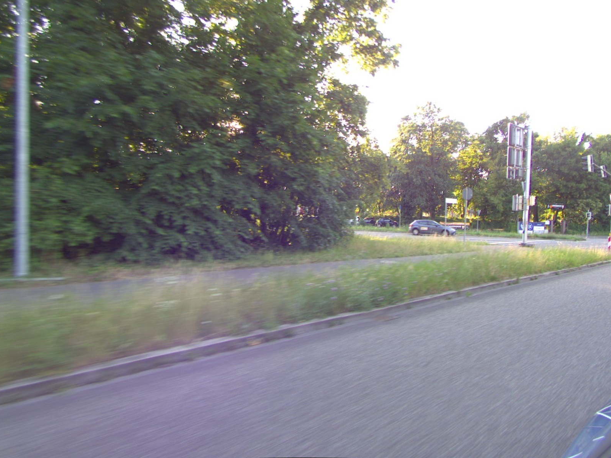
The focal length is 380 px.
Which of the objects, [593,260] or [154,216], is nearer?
[154,216]

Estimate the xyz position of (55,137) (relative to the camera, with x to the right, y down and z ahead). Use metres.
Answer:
(-6.05, -2.12, 9.12)

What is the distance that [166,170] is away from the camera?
951cm

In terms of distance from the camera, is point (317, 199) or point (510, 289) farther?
point (317, 199)

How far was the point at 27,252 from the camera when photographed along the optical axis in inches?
321

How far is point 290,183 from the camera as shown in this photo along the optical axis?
487 inches

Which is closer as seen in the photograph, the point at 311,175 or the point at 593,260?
the point at 311,175

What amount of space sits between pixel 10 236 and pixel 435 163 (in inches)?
2020

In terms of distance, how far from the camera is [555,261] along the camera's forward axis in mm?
12276

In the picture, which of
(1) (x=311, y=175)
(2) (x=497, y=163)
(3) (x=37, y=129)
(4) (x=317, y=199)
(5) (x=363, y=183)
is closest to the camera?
(3) (x=37, y=129)

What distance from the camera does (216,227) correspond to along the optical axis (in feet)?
34.7

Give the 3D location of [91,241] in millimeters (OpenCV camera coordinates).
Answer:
(-5168, 287, 9146)

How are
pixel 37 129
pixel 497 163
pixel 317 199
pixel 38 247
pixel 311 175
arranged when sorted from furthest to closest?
pixel 497 163
pixel 317 199
pixel 311 175
pixel 37 129
pixel 38 247

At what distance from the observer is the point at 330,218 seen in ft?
53.6

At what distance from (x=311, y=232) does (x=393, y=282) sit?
787 centimetres

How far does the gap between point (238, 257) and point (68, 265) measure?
4298 millimetres

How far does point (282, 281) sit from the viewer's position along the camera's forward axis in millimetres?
6730

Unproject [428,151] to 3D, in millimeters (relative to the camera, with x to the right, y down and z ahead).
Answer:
(17310, -10501, 53370)

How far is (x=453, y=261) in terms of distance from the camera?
361 inches

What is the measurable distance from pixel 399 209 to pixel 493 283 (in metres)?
58.3

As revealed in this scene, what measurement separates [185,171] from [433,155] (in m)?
49.7

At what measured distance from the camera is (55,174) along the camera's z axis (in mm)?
8980

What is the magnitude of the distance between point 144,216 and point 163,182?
1062 millimetres
